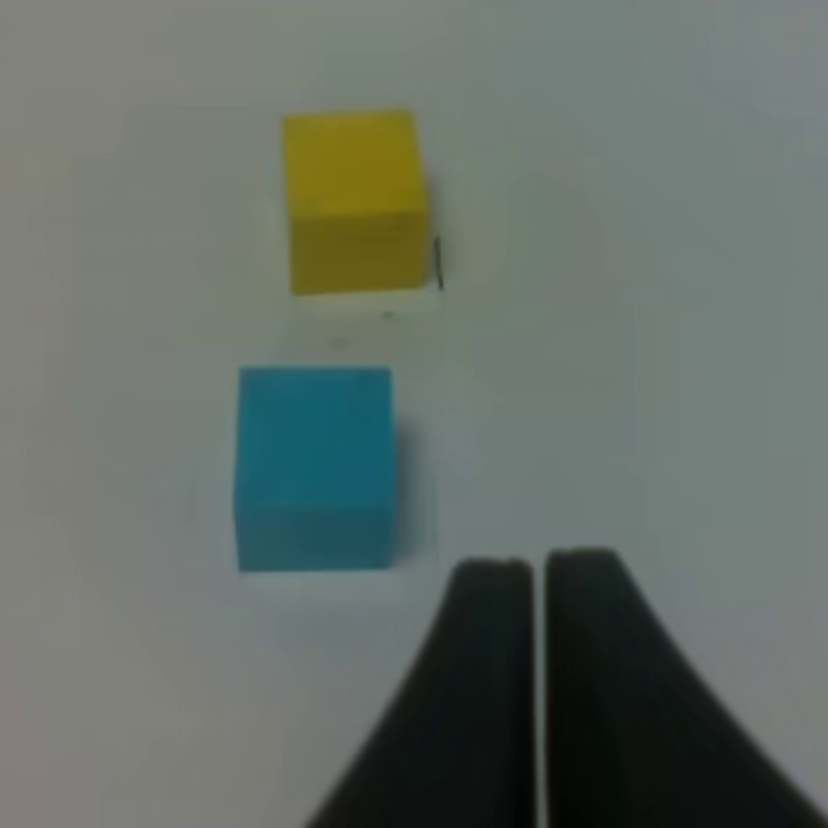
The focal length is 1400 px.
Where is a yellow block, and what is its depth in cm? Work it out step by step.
Location: (353, 194)
Edges: (353, 114), (363, 293)
Span in the image = √((363 − 353)² + (293 − 114)²) = 179 px
Physical span ≈ 5.4 cm
Distance = focal length × physical span / span in the image = 1400 × 5.4 / 179 = 42.2 cm
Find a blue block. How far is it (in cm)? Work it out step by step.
Location: (313, 465)
Edges: (317, 367), (317, 570)
Span in the image = 570 − 367 = 203 px
Physical span ≈ 5.2 cm
Distance = focal length × physical span / span in the image = 1400 × 5.2 / 203 = 35.9 cm
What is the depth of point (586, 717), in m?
0.090
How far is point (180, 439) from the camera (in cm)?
39.2
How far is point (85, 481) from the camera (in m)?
0.382
